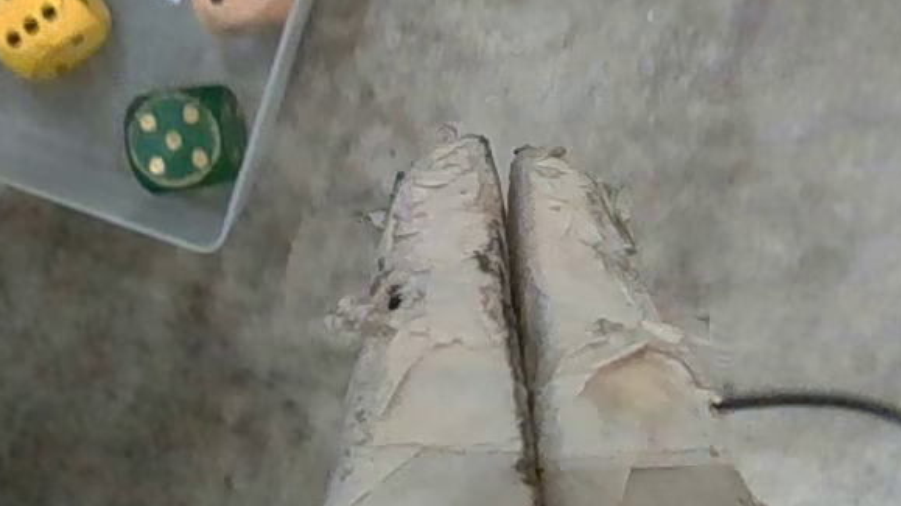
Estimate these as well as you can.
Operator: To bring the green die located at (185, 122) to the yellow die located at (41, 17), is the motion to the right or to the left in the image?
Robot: left
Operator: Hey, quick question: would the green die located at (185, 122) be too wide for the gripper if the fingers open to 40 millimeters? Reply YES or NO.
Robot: YES
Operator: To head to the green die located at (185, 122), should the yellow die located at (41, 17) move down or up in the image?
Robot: down
